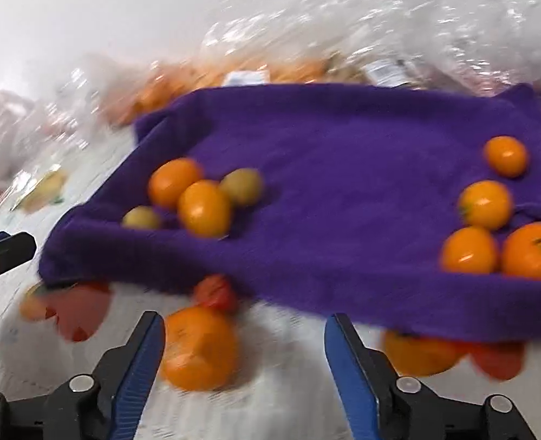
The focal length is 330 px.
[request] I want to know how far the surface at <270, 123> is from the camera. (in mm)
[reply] about 313 millimetres
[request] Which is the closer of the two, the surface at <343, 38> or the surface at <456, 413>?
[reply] the surface at <456, 413>
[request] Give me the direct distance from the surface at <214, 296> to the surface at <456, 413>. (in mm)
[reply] about 126 millimetres
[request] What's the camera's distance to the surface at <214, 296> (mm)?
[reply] about 165 millimetres
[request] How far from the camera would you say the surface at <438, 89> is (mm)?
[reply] about 282 millimetres
